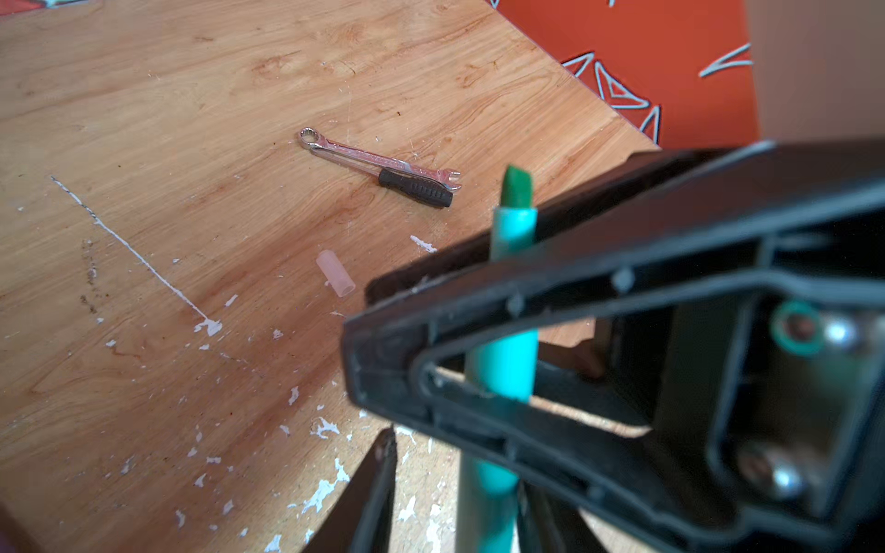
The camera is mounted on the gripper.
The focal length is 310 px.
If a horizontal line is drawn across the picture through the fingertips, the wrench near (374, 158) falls above it.
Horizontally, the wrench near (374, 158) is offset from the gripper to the left.
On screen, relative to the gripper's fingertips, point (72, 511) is lower.
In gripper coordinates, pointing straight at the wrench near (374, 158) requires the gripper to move up.
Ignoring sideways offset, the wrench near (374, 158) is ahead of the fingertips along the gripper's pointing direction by 270 millimeters.
